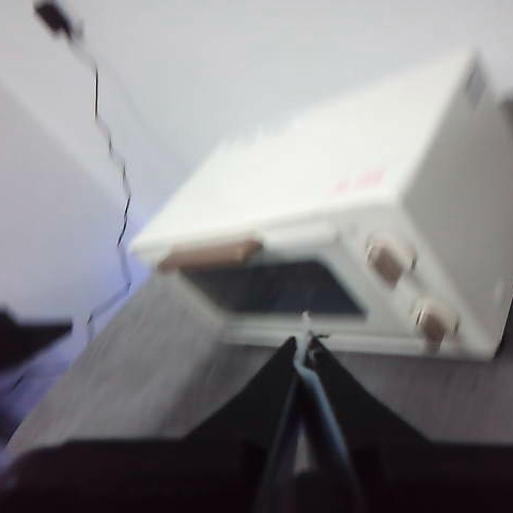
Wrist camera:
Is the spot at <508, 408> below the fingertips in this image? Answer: yes
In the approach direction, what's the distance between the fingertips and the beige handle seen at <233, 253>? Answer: 10.5 inches
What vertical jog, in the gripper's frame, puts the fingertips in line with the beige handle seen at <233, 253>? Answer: 3.0 inches down
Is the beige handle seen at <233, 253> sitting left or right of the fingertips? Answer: left
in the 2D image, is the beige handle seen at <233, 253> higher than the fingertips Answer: yes
